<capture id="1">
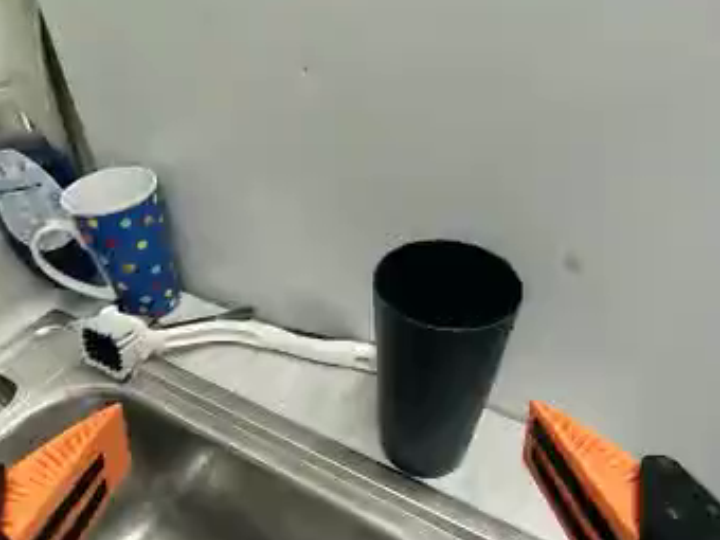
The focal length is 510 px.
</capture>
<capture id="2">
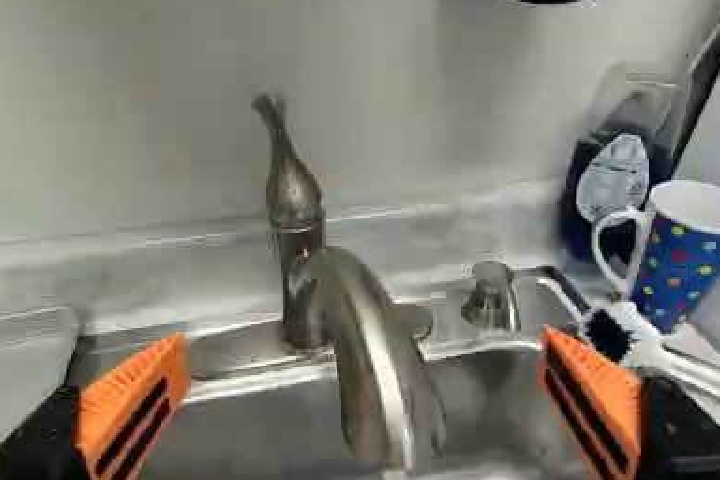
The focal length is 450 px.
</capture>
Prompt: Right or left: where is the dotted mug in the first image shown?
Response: left

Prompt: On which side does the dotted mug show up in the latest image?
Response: right

